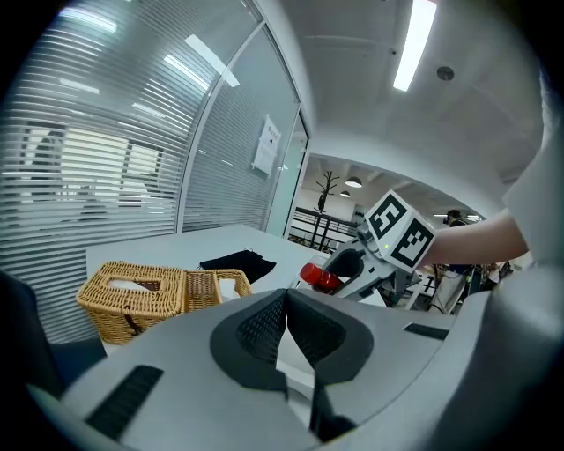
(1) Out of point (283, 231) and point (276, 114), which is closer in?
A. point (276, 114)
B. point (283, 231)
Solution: A. point (276, 114)
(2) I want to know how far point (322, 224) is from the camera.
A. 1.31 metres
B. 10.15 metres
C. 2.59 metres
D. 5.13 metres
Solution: C. 2.59 metres
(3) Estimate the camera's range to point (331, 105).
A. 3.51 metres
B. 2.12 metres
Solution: B. 2.12 metres
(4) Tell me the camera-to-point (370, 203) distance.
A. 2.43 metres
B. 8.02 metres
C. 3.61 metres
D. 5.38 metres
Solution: C. 3.61 metres
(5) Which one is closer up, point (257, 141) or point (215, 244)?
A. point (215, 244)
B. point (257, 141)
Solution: A. point (215, 244)
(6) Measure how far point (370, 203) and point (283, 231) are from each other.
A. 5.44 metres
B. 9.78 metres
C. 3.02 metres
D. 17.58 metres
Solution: C. 3.02 metres
